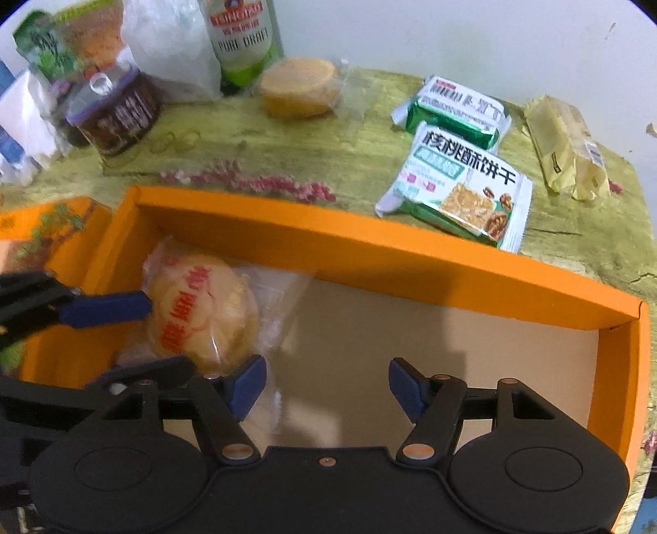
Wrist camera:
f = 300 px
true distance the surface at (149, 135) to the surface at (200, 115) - 6.4 cm.
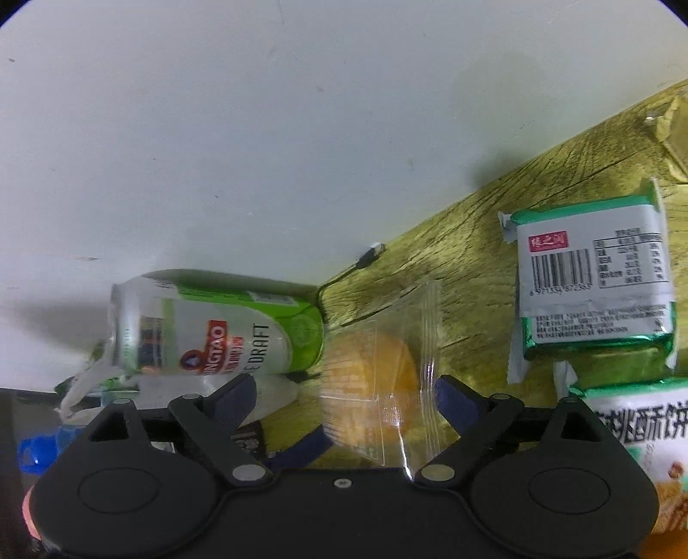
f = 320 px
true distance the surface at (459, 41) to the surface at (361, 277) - 18.4 cm.
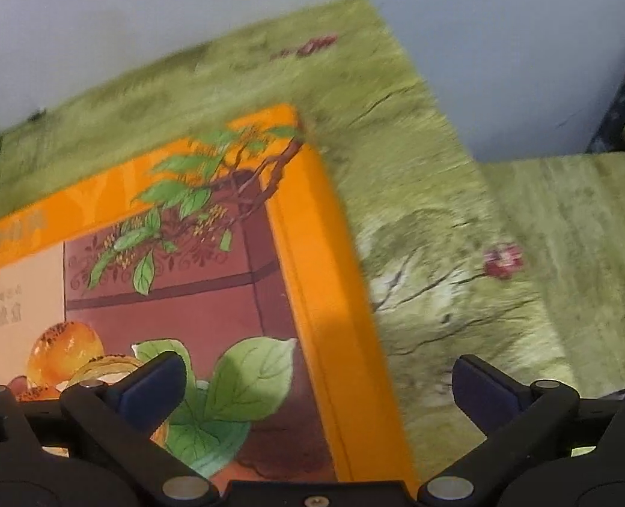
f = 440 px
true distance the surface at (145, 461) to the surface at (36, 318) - 21.3 cm.
